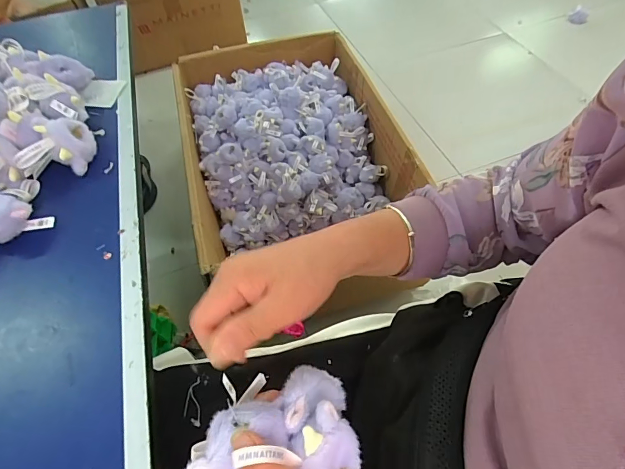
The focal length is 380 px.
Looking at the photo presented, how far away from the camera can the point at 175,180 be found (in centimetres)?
123.0

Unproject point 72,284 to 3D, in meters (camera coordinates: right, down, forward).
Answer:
(-0.236, 0.049, 0.379)

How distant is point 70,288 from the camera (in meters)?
0.376

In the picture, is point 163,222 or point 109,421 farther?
point 163,222

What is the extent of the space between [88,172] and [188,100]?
0.596 meters

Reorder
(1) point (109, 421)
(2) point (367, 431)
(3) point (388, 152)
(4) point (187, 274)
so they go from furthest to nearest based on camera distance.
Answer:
1. (4) point (187, 274)
2. (3) point (388, 152)
3. (2) point (367, 431)
4. (1) point (109, 421)

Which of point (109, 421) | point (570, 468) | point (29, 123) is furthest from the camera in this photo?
point (29, 123)

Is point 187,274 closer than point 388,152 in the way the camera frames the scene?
No

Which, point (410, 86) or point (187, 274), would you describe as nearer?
point (187, 274)

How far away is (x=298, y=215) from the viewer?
0.941m

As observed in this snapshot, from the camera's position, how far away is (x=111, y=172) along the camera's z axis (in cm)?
45.7

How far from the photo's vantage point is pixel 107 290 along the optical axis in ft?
1.215

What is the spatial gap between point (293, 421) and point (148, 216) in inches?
37.21

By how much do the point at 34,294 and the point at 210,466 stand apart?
0.254 metres

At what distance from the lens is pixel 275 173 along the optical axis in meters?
0.933

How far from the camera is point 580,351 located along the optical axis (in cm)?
20.0

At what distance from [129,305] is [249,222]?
60.9 cm

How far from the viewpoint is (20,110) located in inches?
17.73

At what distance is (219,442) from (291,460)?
0.050m

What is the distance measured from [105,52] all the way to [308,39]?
1.769ft

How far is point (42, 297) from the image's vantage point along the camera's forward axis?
0.373 m

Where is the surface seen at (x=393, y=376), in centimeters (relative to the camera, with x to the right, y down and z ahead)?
(7.5, 13.2, 35.1)

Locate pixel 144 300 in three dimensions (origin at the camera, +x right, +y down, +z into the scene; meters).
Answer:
(-0.159, 0.062, 0.365)
